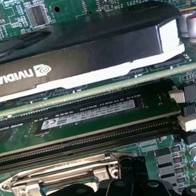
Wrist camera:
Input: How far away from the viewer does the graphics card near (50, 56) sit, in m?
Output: 0.068m
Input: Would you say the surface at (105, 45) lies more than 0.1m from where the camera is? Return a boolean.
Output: false
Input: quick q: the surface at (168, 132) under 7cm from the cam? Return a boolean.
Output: false
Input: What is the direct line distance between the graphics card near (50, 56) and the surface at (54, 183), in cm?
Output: 13.4cm
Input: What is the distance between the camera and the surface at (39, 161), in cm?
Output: 17.2cm
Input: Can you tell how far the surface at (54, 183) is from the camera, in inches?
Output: 7.0in
